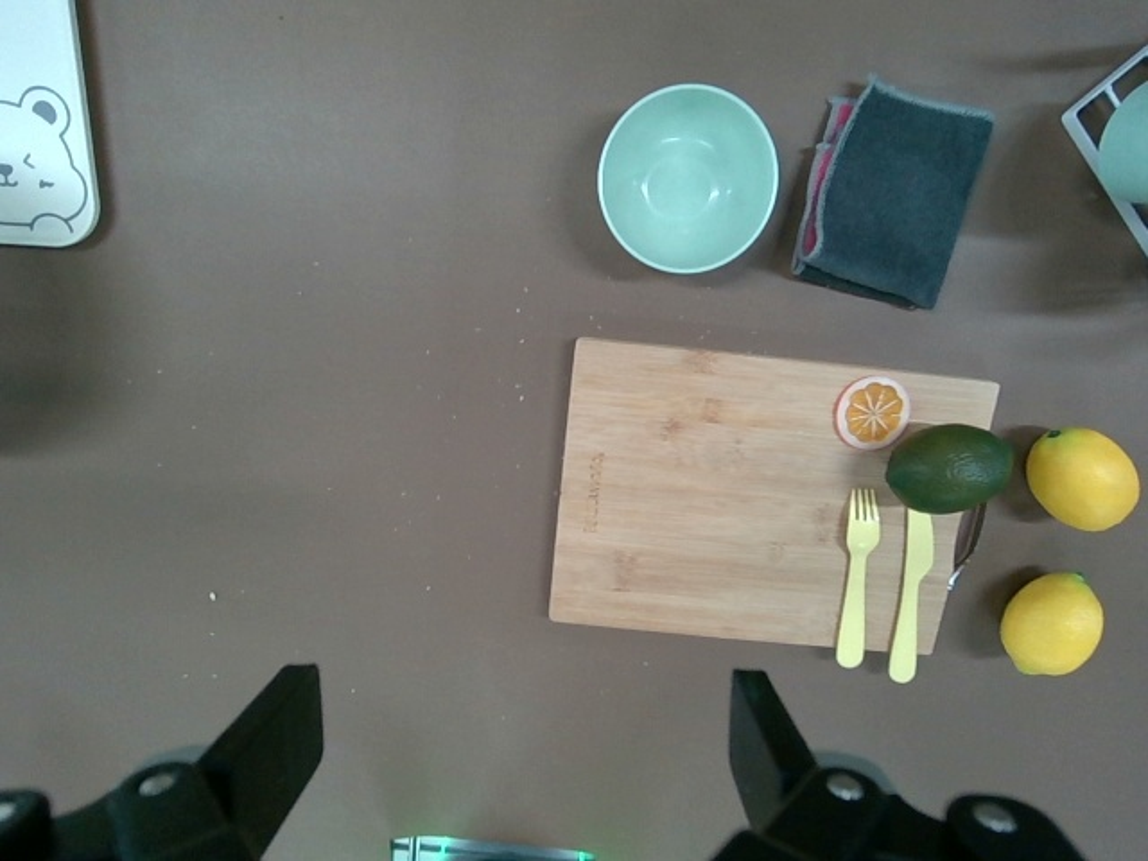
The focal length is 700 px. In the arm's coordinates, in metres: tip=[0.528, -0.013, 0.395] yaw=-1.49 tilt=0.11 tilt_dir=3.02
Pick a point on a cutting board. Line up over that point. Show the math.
Cutting board: at (711, 474)
Where the gripper would land: (569, 402)
Offset right in the image ≈ 0.112 m
Offset up in the image ≈ -0.059 m
Image right, in the arm's axes = (cos(yaw), sin(yaw)) = (cos(-1.49), sin(-1.49)) = (0.081, -0.997)
Image up, in the arm's axes = (-sin(yaw), cos(yaw)) = (0.997, 0.081)
Move = offset right · image right + offset up · image up = 0.112 · (0.081, -0.997) + (-0.059) · (0.997, 0.081) = (-0.050, -0.116) m
Target = tip + move = (0.528, -0.013) + (-0.050, -0.116) = (0.478, -0.129) m
Length of the move = √((-0.050)² + (-0.116)²) = 0.126 m
Lined up to begin with (within 0.02 m)? 0.126 ≥ 0.02, so no
